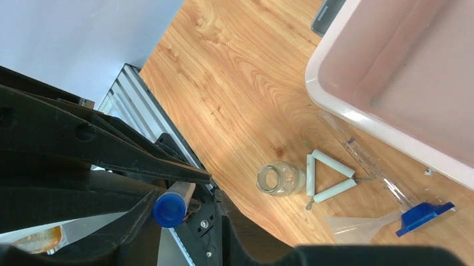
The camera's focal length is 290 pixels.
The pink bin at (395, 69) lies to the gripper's right.
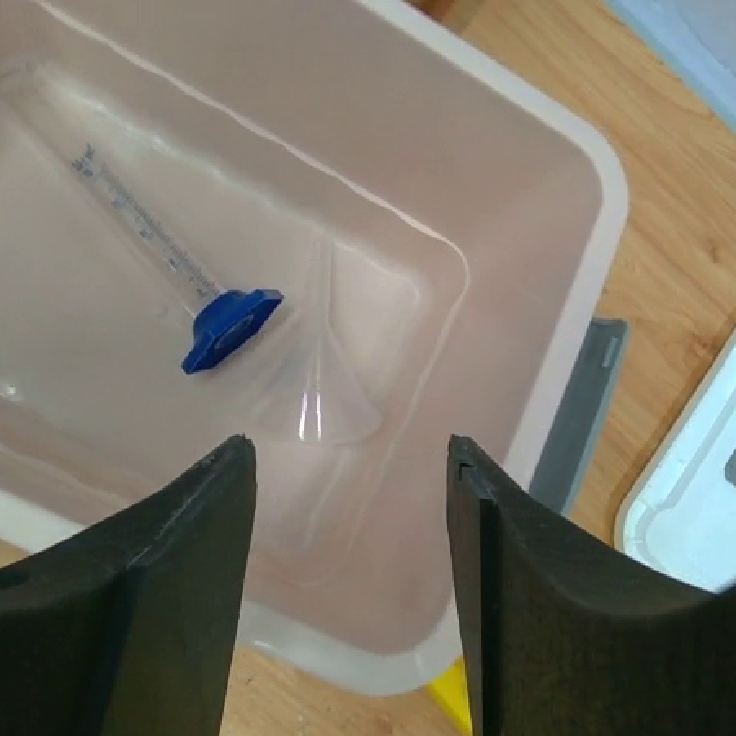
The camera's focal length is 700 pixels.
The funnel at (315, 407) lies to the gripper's left.
